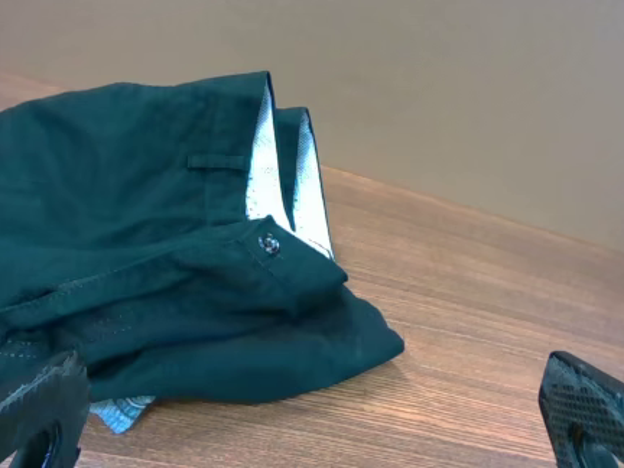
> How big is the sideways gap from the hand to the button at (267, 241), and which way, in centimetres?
left: 3.2
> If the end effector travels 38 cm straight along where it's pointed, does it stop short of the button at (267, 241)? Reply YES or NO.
NO
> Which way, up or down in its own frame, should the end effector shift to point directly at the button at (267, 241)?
down
